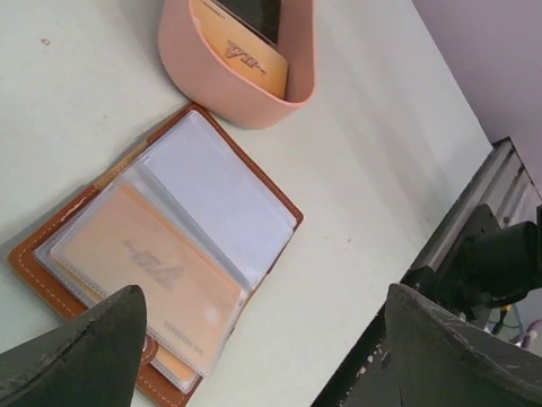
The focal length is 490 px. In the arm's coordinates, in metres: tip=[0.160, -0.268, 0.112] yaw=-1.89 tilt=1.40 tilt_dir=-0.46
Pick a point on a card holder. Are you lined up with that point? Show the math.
Card holder: pixel (166, 393)
Going straight down, the gripper lands at: (116, 356)
Error right in the image ≈ 0.023 m
Error up in the image ≈ -0.015 m
Image right, in the arm's axes = (cos(yaw), sin(yaw)) = (cos(-1.89), sin(-1.89)) = (-0.314, -0.949)
Image up, in the arm's axes = (-sin(yaw), cos(yaw)) = (0.949, -0.314)
Move = error right × image right + error up × image up = 0.023 × (-0.314, -0.949) + (-0.015) × (0.949, -0.314) = (-0.021, -0.017) m
Goal = tip + move = (0.160, -0.268) + (-0.021, -0.017) = (0.139, -0.285) m
Distance to move = √((-0.021)² + (-0.017)²) = 0.027 m
Lined up (within 0.02 m)? 0.027 ≥ 0.02, so no
